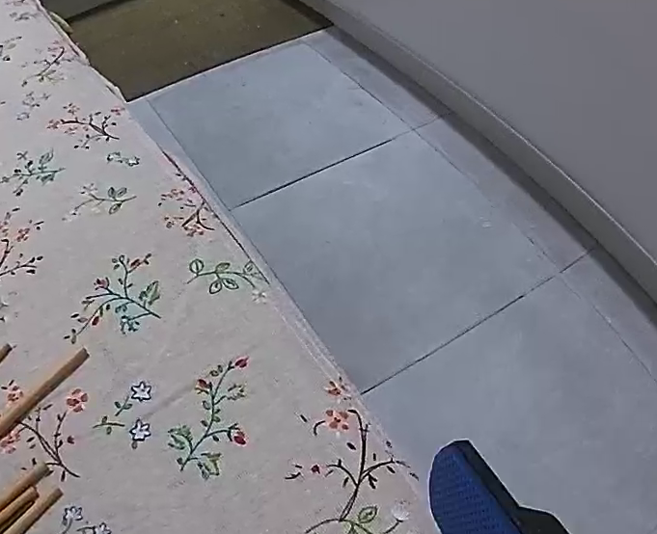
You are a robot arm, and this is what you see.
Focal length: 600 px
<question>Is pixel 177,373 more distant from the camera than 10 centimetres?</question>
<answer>Yes.</answer>
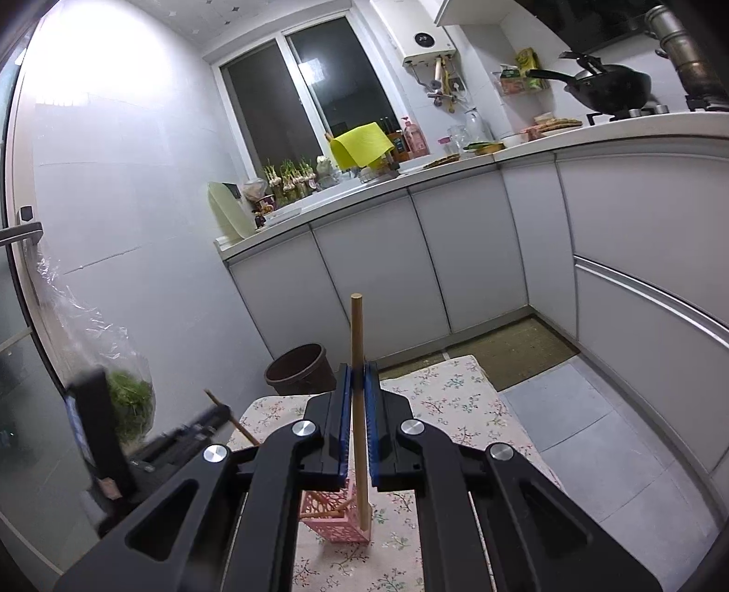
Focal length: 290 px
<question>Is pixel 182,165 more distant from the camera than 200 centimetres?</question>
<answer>No.</answer>
